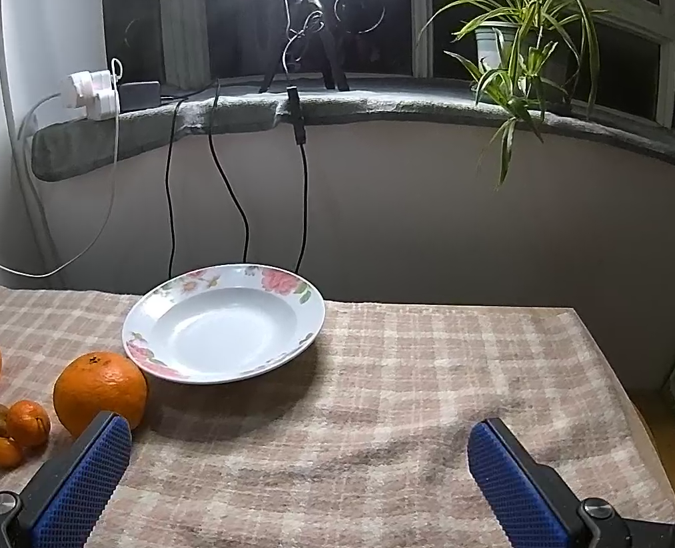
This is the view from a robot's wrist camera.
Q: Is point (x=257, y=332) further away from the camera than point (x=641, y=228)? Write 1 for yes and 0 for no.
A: 0
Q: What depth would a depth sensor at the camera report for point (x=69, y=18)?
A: 555 mm
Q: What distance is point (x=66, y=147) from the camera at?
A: 494 mm
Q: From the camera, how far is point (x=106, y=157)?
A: 492 mm
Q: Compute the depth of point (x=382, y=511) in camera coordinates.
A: 213 mm
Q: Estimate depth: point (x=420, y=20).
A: 1000 mm
